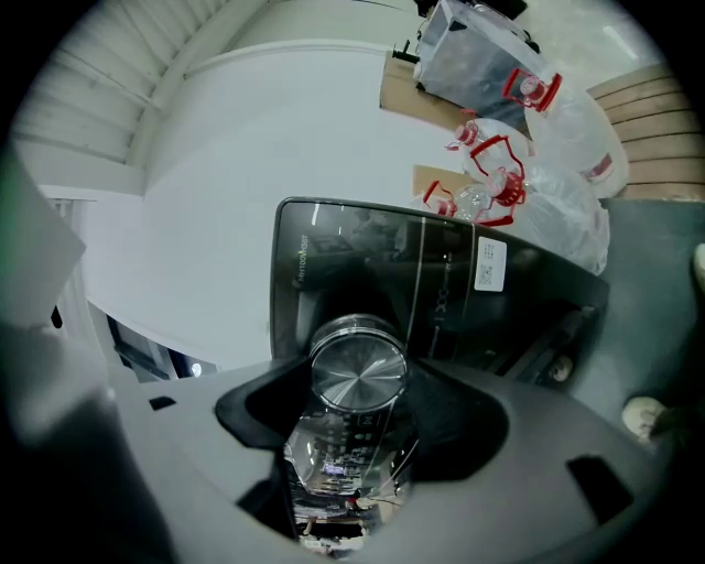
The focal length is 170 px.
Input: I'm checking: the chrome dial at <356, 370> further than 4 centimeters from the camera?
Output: Yes
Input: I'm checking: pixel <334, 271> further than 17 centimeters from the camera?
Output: No
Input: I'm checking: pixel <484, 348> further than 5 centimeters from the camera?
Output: Yes
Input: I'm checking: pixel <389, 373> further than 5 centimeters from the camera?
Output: Yes
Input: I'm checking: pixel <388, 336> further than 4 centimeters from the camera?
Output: Yes
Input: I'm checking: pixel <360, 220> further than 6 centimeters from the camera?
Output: Yes
